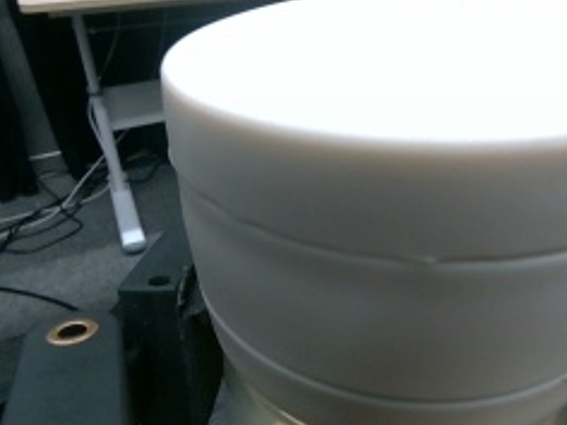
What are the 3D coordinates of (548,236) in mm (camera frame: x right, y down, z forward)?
(27, 2, 50)

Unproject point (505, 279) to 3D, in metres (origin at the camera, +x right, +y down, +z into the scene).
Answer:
(0.023, 0.007, 0.052)

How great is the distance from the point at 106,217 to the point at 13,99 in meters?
0.54

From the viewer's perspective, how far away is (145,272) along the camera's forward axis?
86 mm

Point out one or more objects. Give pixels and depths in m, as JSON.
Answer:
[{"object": "white lid", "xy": [436, 169], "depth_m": 0.047}]

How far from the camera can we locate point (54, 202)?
1827mm

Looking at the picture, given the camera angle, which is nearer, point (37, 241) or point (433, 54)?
point (433, 54)

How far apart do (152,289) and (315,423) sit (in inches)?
1.24

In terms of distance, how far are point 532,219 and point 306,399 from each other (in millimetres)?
37

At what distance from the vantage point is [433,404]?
0.204 ft

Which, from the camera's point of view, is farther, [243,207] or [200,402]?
[200,402]

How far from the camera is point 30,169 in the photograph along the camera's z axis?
1.90 m

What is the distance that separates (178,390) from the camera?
0.08 m

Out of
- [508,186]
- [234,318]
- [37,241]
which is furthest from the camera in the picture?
[37,241]

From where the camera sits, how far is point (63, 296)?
143.5 cm

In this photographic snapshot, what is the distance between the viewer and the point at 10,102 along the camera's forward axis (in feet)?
6.11

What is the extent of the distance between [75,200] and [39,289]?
43.9 cm

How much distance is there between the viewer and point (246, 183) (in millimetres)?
55
